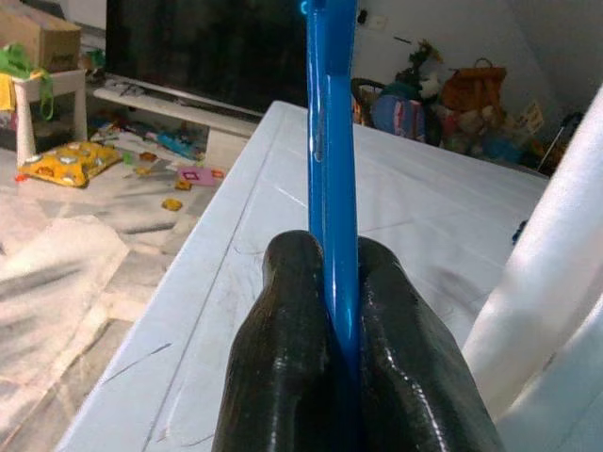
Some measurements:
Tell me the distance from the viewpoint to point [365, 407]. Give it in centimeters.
approximately 6.0 centimetres
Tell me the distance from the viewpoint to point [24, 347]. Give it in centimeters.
approximately 94.9 centimetres
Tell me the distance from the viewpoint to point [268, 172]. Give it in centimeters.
approximately 43.2 centimetres
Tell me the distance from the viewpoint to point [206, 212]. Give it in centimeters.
approximately 32.0 centimetres
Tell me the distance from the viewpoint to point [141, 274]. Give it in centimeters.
approximately 128.3 centimetres
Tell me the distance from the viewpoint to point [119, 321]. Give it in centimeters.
approximately 109.1 centimetres
